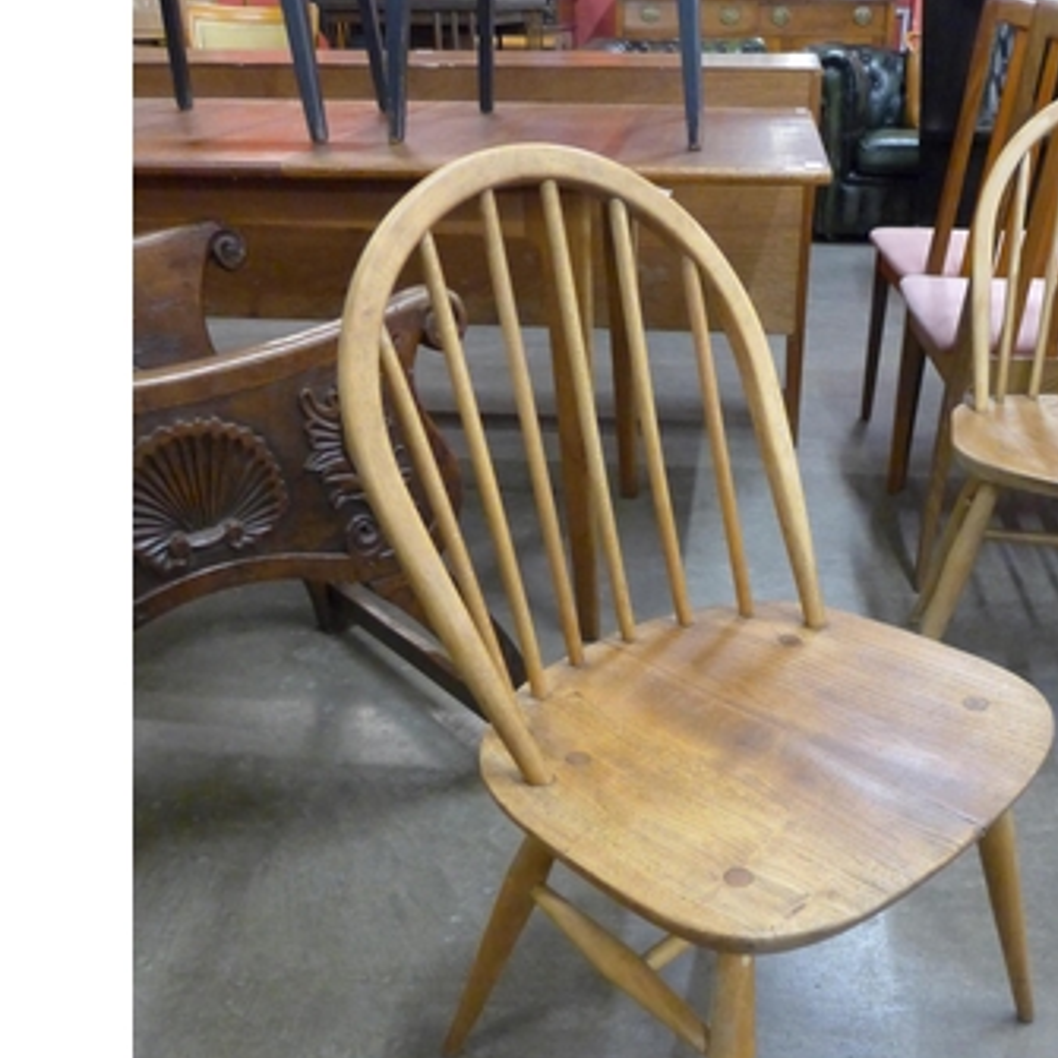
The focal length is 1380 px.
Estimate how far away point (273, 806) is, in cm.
171.4
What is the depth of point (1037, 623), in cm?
206.6
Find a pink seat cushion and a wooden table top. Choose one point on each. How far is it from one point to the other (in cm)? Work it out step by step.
Pink seat cushion: at (952, 301), depth: about 206.0 cm
Wooden table top: at (468, 131), depth: about 195.8 cm
Gap across the image: about 73.7 cm
Depth gap = 206.0 - 195.8 = 10.2 cm
Distance = sqrt(gap across the image^2 + depth gap^2) = sqrt(73.7^2 + 10.2^2) = 74.4 cm
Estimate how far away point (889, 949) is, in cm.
151.4
